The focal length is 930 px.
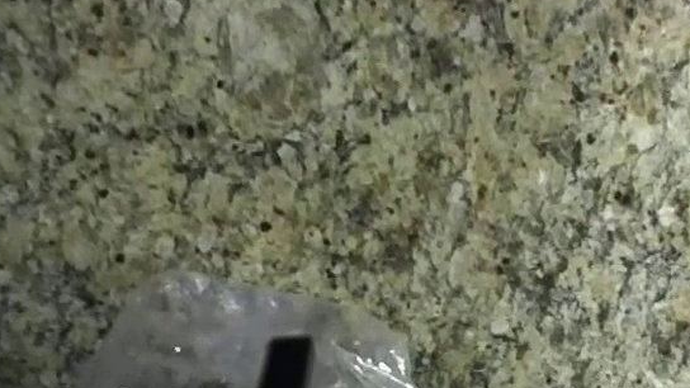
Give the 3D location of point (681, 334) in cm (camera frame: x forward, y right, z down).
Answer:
(48.7, 18.1, 7.5)

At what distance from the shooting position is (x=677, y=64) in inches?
18.95

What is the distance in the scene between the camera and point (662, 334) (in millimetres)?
486

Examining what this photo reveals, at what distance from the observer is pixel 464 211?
1.576ft

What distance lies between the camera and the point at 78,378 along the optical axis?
47.7cm

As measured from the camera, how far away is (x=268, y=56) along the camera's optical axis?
1.554 ft

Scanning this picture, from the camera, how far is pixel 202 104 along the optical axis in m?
0.474

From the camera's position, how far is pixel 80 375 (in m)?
0.477

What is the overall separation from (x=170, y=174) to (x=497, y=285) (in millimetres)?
177

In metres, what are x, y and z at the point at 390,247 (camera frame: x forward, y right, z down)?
(0.480, 0.024, 0.028)

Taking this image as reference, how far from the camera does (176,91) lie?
47.3 cm

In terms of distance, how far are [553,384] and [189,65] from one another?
0.820ft

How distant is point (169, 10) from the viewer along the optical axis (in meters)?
0.471

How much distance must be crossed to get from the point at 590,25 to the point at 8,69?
0.950ft

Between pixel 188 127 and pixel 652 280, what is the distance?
0.254 m

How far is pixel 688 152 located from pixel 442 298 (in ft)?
0.493

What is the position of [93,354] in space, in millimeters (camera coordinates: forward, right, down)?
(477, -128, 82)

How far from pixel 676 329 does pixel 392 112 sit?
191 millimetres
